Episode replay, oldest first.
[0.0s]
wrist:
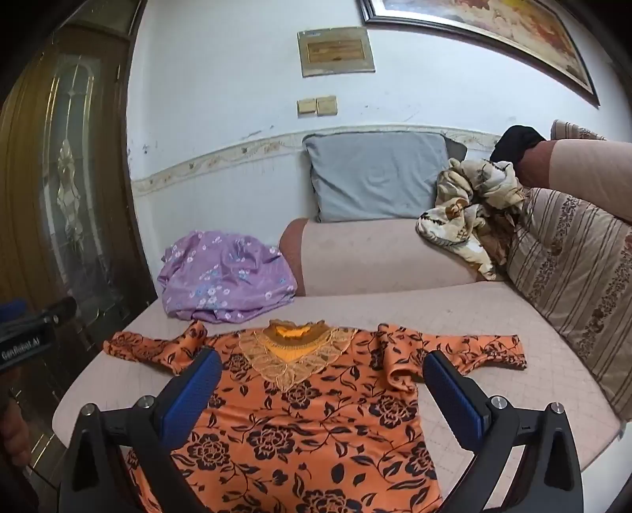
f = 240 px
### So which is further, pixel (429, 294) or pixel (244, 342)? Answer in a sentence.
Of pixel (429, 294) and pixel (244, 342), the more distant from the viewpoint is pixel (429, 294).

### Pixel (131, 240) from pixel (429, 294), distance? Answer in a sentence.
A string stretched from pixel (131, 240) to pixel (429, 294) would measure 143.6 cm.

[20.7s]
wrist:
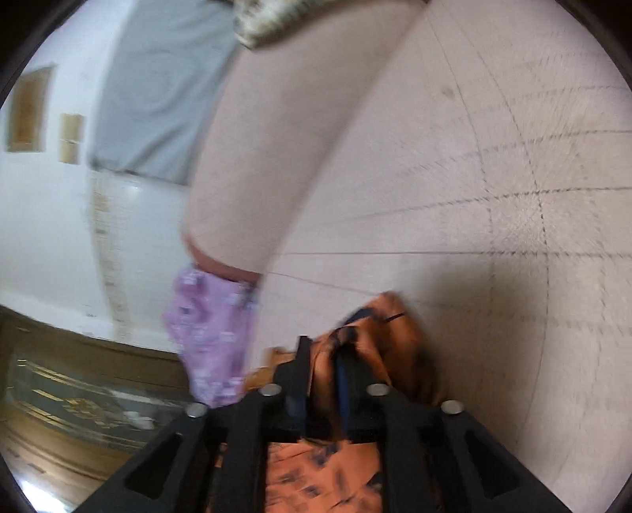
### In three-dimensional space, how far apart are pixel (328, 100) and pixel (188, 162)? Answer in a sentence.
The 3D distance between pixel (328, 100) and pixel (188, 162) comes to 34.4 cm.

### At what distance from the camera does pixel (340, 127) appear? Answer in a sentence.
The z-distance from the camera to pixel (340, 127) is 30.8 cm.

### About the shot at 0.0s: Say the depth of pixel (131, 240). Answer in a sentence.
Relative to the camera, pixel (131, 240) sits at a depth of 102.8 cm.

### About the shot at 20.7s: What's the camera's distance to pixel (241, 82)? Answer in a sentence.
The distance from the camera to pixel (241, 82) comes out to 28.4 cm.

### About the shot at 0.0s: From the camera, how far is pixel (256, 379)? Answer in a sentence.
Along the camera's viewing axis, pixel (256, 379) is 45.0 cm out.

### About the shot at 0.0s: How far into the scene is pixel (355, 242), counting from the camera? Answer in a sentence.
Measured from the camera, pixel (355, 242) is 81.1 cm away.

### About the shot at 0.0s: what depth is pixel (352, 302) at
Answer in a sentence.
The z-distance from the camera to pixel (352, 302) is 73.2 cm.

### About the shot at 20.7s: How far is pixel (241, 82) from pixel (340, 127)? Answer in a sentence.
Between pixel (241, 82) and pixel (340, 127), the distance is 18.4 cm.

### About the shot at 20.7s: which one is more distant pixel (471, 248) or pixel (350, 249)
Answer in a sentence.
When pixel (471, 248) and pixel (350, 249) are compared by camera distance, the farther is pixel (350, 249).

